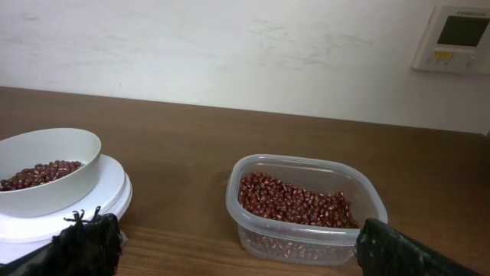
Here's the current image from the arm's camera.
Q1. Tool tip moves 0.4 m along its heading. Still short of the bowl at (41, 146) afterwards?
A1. No

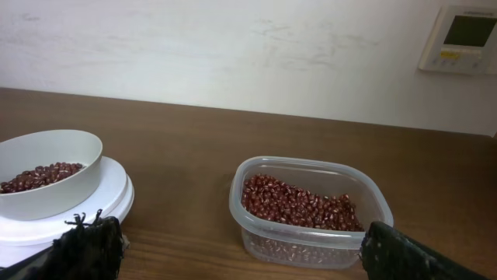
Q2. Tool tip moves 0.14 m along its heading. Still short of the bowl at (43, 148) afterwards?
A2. Yes

